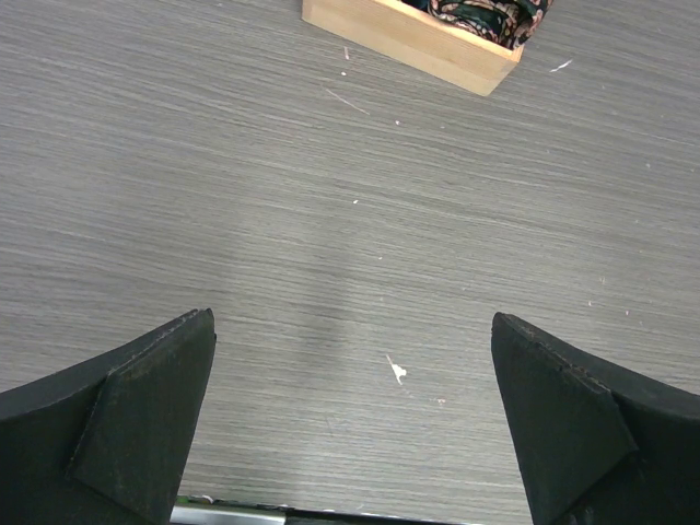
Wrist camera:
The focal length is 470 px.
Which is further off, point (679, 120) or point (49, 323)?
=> point (679, 120)
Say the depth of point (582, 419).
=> ~8.9 centimetres
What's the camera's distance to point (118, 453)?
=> ~9.1 centimetres
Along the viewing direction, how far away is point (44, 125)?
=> ~32.4 centimetres
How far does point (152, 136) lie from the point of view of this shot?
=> ~33.4 centimetres
